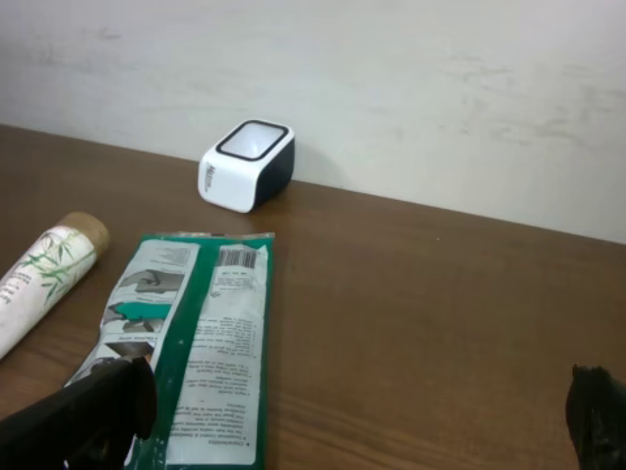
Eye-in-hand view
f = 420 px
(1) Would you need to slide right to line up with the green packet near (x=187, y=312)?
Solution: nope
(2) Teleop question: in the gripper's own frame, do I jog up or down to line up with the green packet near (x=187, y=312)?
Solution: down
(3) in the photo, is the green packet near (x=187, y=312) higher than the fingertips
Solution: yep
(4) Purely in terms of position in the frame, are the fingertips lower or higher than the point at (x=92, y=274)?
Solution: lower
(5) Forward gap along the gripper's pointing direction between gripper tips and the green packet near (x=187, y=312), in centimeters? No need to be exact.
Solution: 21
